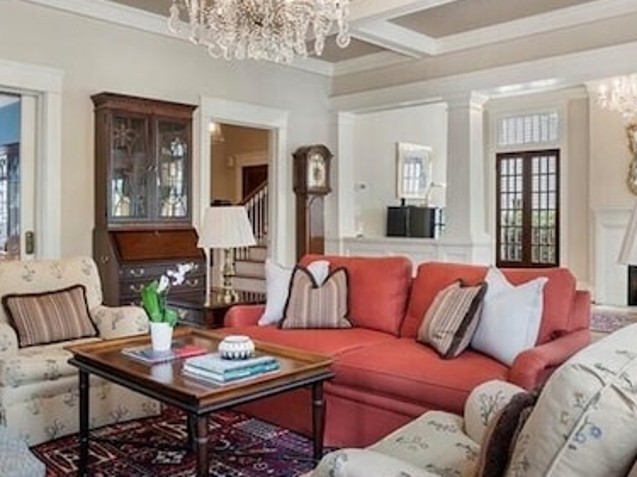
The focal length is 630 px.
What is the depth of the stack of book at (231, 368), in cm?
250.8
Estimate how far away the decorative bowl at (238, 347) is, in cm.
264.8
